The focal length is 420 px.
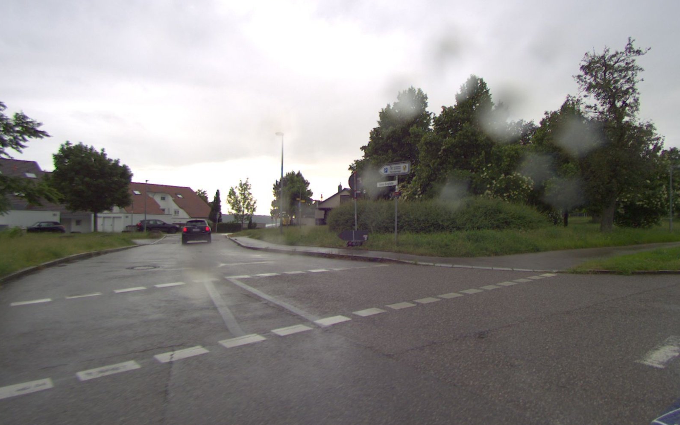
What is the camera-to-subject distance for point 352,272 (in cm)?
969

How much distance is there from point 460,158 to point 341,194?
44656mm

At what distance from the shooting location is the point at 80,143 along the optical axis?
34775 mm

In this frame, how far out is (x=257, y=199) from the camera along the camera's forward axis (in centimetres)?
7353

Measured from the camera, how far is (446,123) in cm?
2649

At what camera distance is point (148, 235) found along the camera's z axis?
34.3m

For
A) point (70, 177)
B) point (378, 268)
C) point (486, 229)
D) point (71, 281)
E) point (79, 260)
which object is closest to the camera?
point (71, 281)

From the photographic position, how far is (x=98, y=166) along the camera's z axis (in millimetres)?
33991

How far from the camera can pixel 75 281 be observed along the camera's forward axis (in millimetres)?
7600

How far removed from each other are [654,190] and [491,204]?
13.6 m

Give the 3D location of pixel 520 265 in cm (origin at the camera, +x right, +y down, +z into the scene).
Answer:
(481, 137, 1144)

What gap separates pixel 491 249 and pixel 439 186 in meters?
10.3

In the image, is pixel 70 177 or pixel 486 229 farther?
pixel 70 177

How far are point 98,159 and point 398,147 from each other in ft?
79.9

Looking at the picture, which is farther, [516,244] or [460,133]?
[460,133]

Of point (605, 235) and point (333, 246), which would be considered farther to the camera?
point (605, 235)

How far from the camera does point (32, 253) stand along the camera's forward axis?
391 inches

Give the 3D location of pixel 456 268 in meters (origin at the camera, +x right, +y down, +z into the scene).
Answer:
(2.99, 1.37, 10.96)

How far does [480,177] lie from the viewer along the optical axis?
2360cm

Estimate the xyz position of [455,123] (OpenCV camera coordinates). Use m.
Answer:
(7.09, -5.31, 26.40)

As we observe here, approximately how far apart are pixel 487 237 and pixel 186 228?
17.1 meters

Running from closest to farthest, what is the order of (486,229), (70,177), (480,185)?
(486,229) < (480,185) < (70,177)

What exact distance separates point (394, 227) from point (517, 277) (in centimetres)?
885
